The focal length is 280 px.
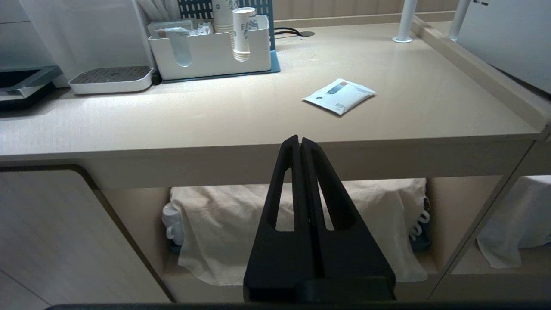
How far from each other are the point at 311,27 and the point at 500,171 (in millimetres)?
724

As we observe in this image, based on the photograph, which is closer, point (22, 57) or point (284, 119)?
point (284, 119)

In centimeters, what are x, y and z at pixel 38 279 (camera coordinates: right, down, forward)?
(-68.0, 34.2, 81.3)

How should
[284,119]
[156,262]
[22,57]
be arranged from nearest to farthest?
[284,119], [22,57], [156,262]

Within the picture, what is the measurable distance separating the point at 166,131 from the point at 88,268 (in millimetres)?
512

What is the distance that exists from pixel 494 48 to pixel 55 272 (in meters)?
1.241

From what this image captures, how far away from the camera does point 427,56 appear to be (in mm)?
729

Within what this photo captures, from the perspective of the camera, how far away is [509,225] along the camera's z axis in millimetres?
778

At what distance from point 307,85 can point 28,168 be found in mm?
567

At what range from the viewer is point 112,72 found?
0.698 meters

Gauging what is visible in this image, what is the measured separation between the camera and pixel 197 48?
654mm

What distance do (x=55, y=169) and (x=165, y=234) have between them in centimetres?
40.7

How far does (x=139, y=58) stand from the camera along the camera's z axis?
0.706 meters

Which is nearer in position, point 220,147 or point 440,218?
point 220,147

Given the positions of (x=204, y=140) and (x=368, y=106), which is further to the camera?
(x=368, y=106)

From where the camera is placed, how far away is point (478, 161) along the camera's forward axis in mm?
503

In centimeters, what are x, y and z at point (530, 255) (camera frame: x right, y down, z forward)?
(73.3, 27.4, 81.6)

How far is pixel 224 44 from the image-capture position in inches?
25.72

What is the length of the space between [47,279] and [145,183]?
565 mm

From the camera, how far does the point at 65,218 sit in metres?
0.609

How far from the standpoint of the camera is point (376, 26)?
0.956 meters

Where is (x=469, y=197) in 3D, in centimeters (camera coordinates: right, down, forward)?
(44.1, 8.5, 64.2)

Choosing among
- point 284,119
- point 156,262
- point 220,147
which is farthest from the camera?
point 156,262
